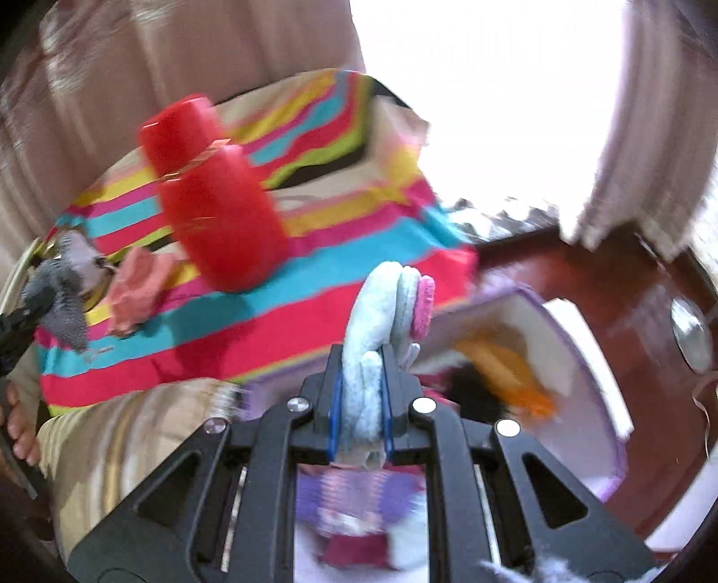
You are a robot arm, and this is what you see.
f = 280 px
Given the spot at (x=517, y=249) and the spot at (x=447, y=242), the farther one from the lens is the spot at (x=517, y=249).
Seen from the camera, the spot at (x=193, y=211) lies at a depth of 225mm.
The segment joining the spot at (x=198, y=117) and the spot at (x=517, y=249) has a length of 1202mm.
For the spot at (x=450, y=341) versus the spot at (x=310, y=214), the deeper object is the spot at (x=310, y=214).
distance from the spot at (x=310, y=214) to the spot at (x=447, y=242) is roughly 198mm
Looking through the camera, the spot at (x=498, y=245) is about 1092mm away.
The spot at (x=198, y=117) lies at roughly 194mm from the camera.
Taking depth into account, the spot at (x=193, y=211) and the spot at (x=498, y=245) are 1150mm apart.
